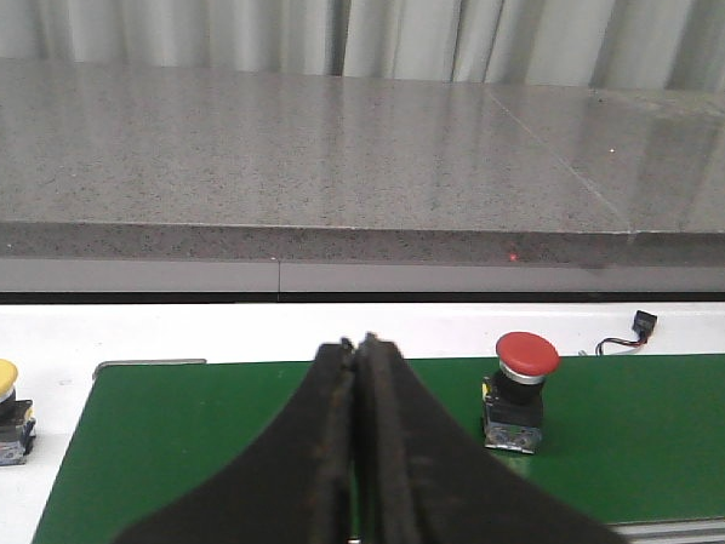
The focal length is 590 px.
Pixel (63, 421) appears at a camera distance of 19.1 inches.
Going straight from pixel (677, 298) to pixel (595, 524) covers 28.6 inches.
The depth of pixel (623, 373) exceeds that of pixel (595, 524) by 16.2 inches.
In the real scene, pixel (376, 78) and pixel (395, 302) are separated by 25.0 inches, point to point.
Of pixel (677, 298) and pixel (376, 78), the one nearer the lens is pixel (677, 298).
